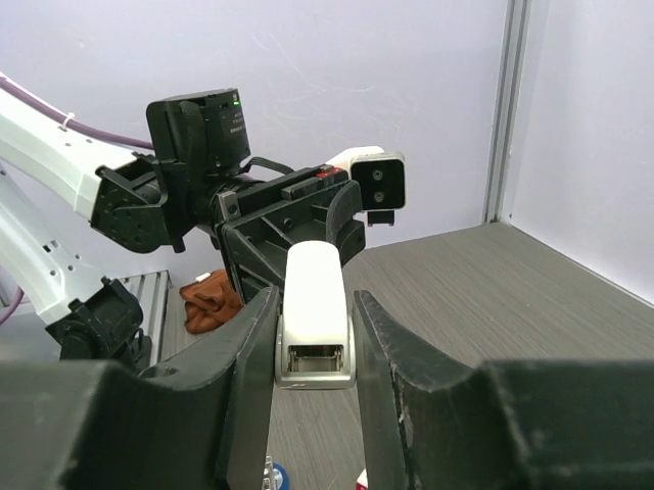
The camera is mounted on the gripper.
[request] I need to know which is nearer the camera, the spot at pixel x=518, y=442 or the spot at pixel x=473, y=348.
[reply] the spot at pixel x=518, y=442
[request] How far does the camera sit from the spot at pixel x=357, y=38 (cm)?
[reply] 68.7 cm
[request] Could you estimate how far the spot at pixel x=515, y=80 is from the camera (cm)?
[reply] 78.1 cm
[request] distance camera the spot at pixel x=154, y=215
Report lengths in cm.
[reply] 32.3 cm
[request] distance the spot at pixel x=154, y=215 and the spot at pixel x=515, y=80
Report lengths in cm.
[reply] 75.4 cm
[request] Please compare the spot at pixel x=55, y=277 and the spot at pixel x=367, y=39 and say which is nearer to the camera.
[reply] the spot at pixel x=55, y=277
